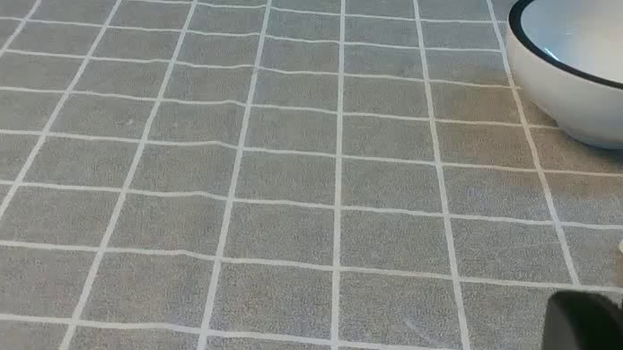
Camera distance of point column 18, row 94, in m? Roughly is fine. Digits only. 0.42
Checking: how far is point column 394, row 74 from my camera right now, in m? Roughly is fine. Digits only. 0.46
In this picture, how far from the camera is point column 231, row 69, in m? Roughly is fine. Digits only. 0.46
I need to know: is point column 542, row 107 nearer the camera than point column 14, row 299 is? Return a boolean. false
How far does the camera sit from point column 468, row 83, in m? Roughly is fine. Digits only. 0.45
